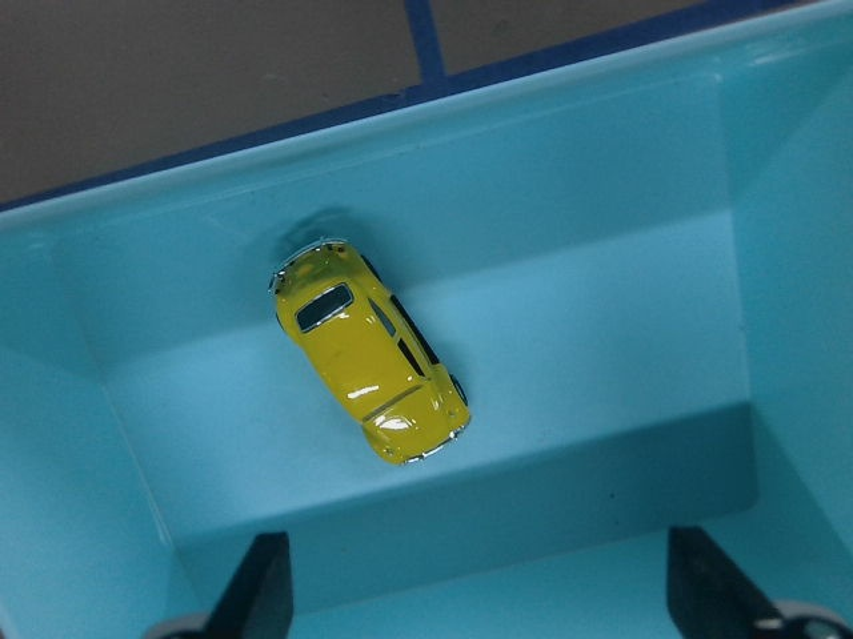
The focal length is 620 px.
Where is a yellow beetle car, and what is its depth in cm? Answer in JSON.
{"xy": [353, 329], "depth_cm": 23.9}
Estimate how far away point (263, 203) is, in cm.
26.1
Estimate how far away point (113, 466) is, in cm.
28.3
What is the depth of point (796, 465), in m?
0.278
